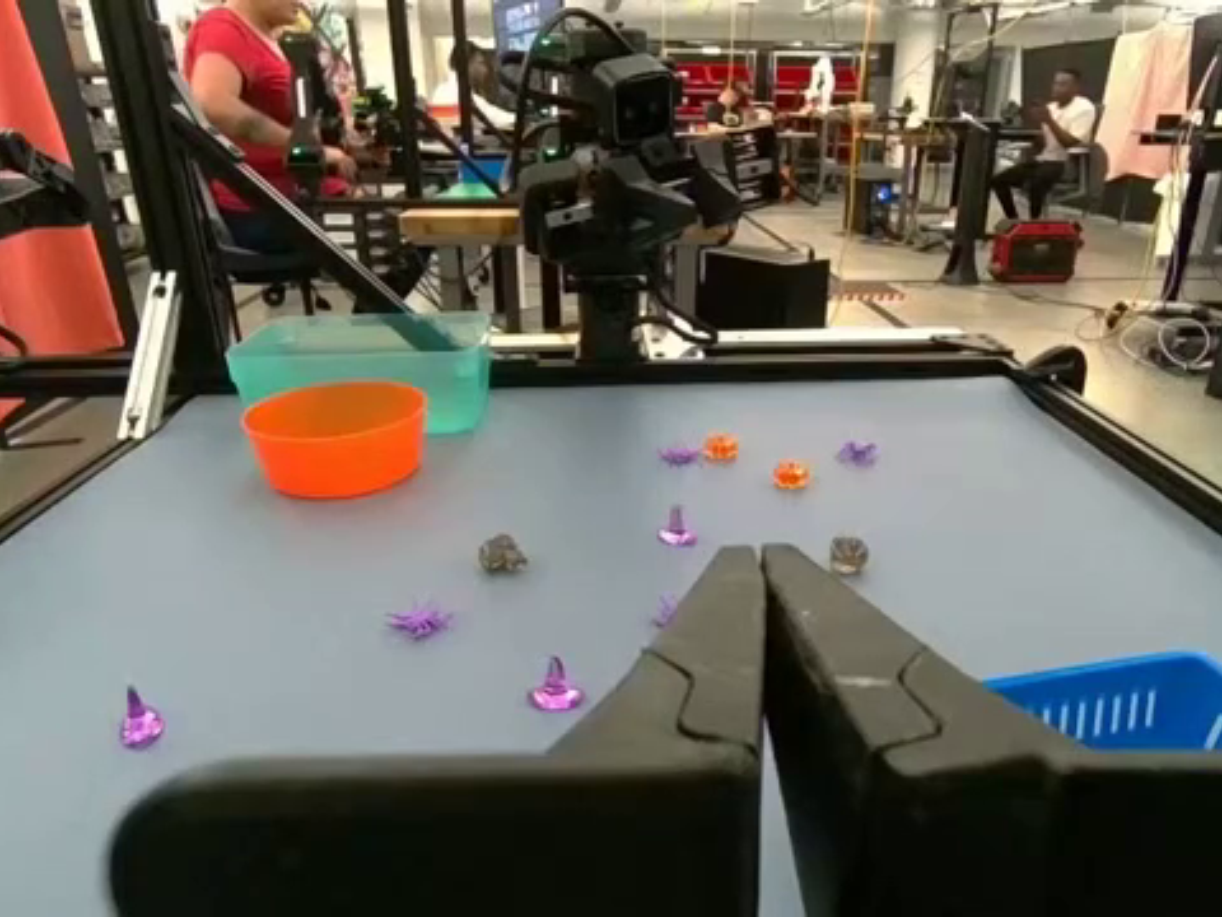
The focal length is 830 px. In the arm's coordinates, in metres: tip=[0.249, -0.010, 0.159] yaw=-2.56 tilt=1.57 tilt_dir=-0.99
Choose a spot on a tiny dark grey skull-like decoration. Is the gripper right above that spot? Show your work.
Tiny dark grey skull-like decoration: at (505, 559)
Spot straight below the gripper: below the image
Offset right in the image ≈ -0.097 m
Offset up in the image ≈ 0.297 m
Image right, in the arm's axes = (cos(yaw), sin(yaw)) = (cos(-2.56), sin(-2.56)) = (-0.836, -0.549)
Image up, in the arm's axes = (-sin(yaw), cos(yaw)) = (0.549, -0.836)
Move = offset right · image right + offset up · image up = -0.097 · (-0.836, -0.549) + 0.297 · (0.549, -0.836) = (0.244, -0.195) m
New position = tip + move = (0.249, -0.010) + (0.244, -0.195) = (0.493, -0.205) m
Length of the move = √(0.244² + (-0.195)²) = 0.312 m
Lined up (within 0.02 m)? 0.312 ≥ 0.02, so no
